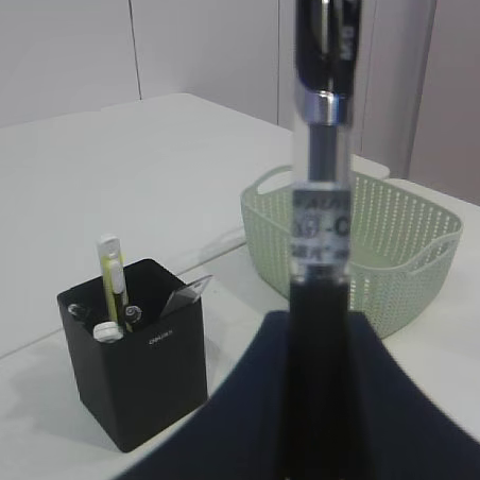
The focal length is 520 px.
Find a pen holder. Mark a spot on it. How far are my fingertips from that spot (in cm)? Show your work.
Where the fingertips would meet: at (315, 350), depth ≈ 12.0 cm
Pen holder: at (140, 381), depth ≈ 35.6 cm
Forward = object depth - fingertip depth = 35.6 - 12.0 = 23.6 cm
Right of the fingertips ≈ -11.4 cm
Down from the fingertips ≈ 8.3 cm
Total distance = sqrt(forward^2 + right^2 + down^2) = sqrt(23.6^2 + (-11.4)^2 + 8.3^2) = 27.5 cm
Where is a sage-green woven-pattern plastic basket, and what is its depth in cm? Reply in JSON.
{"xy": [405, 236], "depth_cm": 56.6}
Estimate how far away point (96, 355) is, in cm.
33.9
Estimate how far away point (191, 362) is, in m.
0.385
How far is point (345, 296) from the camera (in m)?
0.100
